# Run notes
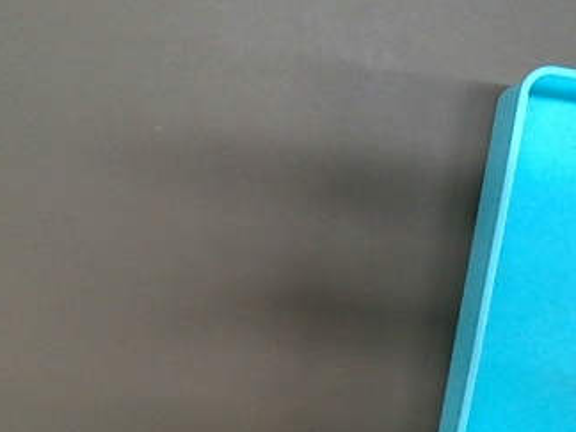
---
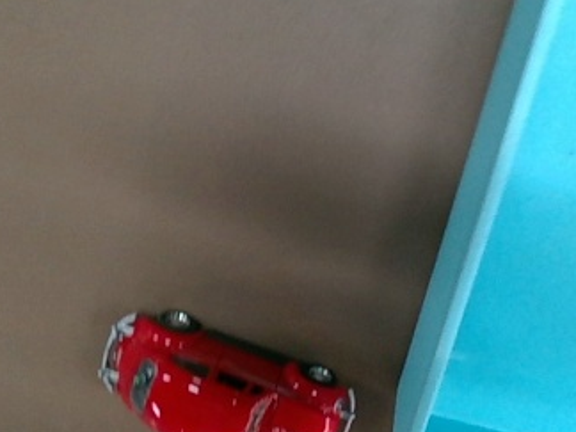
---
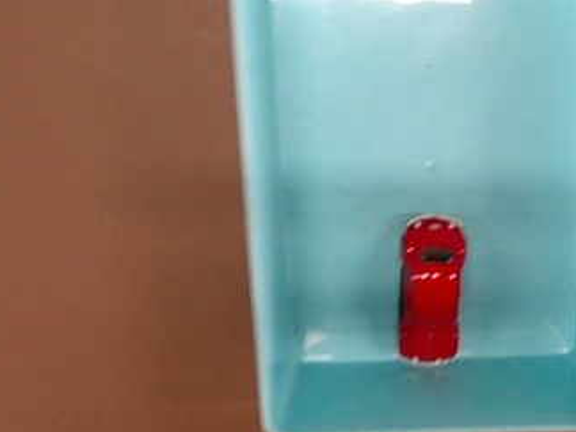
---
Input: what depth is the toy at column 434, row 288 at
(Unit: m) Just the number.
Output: 0.457
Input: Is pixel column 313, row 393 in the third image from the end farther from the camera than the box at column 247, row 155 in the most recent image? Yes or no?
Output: yes
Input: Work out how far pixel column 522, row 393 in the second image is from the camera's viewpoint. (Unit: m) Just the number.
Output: 0.314
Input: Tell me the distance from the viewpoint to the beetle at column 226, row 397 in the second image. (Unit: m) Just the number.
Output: 0.294
